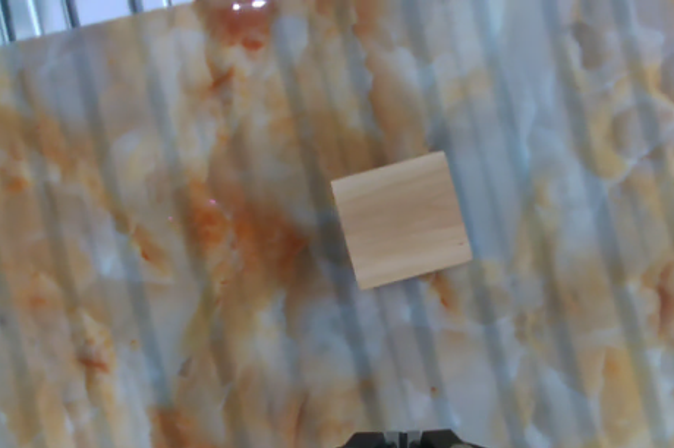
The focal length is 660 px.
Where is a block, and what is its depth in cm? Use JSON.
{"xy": [397, 199], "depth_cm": 33.6}
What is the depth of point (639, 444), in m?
0.39
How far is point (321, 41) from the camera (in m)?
0.40
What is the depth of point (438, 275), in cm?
39.5
